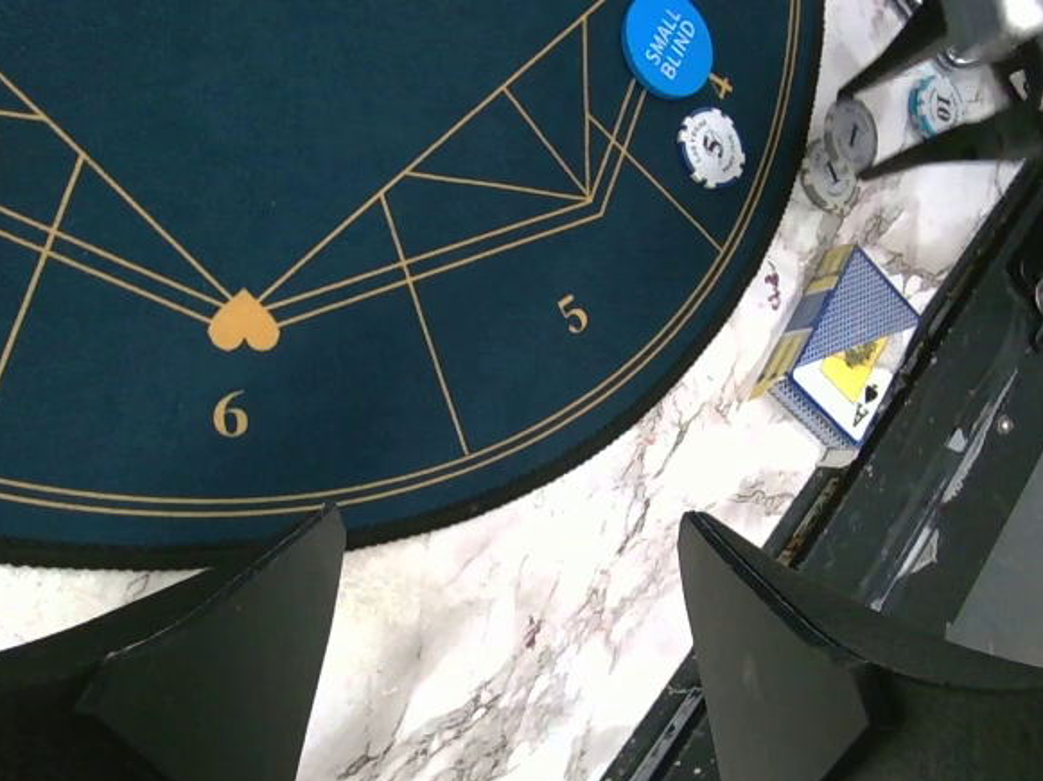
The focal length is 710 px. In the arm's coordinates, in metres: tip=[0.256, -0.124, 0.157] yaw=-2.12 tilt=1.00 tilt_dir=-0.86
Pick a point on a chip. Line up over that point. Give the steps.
Chip: pixel (708, 135)
Where the gripper would land: (372, 506)
Error right in the image: about 0.160 m
Error up in the image: about 0.180 m
Image right, in the arm's axes = (cos(yaw), sin(yaw)) = (cos(-2.12), sin(-2.12)) = (-0.522, -0.853)
Image up, in the arm's axes = (-sin(yaw), cos(yaw)) = (0.853, -0.522)
Move = error right * image right + error up * image up = 0.160 * (-0.522, -0.853) + 0.180 * (0.853, -0.522) = (0.070, -0.230) m
Goal = tip + move = (0.256, -0.124) + (0.070, -0.230) = (0.326, -0.354) m
Length of the move = sqrt(0.070^2 + (-0.230)^2) = 0.240 m
Lined up already (within 0.02 m)? 0.240 >= 0.02, so no
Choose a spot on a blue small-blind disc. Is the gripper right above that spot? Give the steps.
Blue small-blind disc: pixel (668, 45)
Where the gripper would land: (372, 506)
Error right in the image: about 0.133 m
Error up in the image: about 0.216 m
Image right, in the arm's axes = (cos(yaw), sin(yaw)) = (cos(-2.12), sin(-2.12)) = (-0.522, -0.853)
Image up, in the arm's axes = (-sin(yaw), cos(yaw)) = (0.853, -0.522)
Move = error right * image right + error up * image up = 0.133 * (-0.522, -0.853) + 0.216 * (0.853, -0.522) = (0.115, -0.226) m
Goal = tip + move = (0.256, -0.124) + (0.115, -0.226) = (0.371, -0.350) m
Length of the move = sqrt(0.115^2 + (-0.226)^2) = 0.254 m
Lined up (within 0.02 m)? 0.254 >= 0.02, so no
